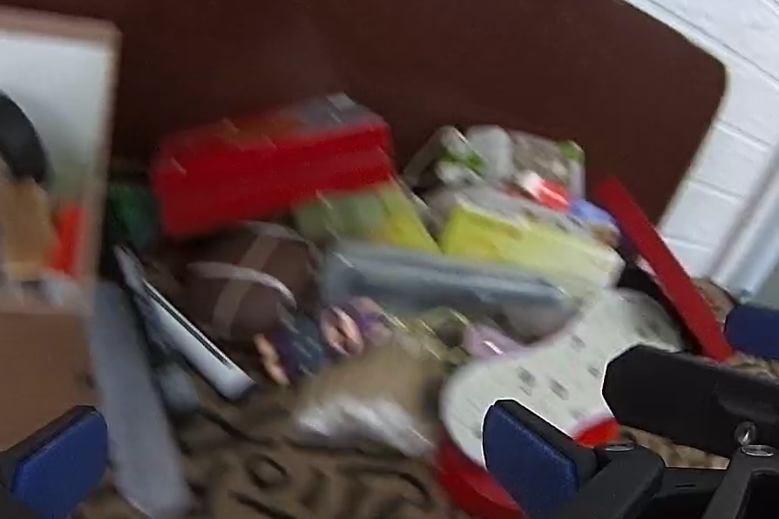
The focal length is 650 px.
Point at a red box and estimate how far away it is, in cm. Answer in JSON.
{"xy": [220, 173], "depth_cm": 36.5}
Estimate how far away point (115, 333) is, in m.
0.325
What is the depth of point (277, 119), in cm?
42.8
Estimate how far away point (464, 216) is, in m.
0.401
